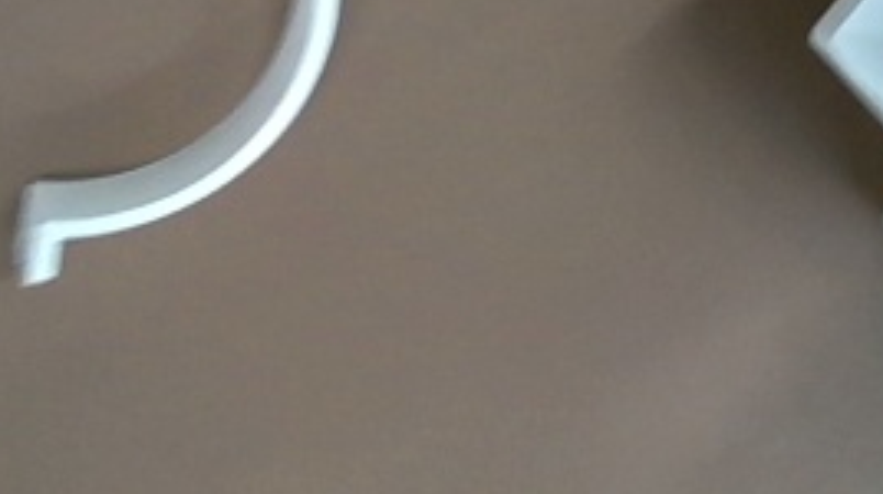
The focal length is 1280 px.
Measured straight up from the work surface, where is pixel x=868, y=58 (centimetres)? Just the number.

8.7

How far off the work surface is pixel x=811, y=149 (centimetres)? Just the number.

0.0

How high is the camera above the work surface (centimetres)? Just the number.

40.5

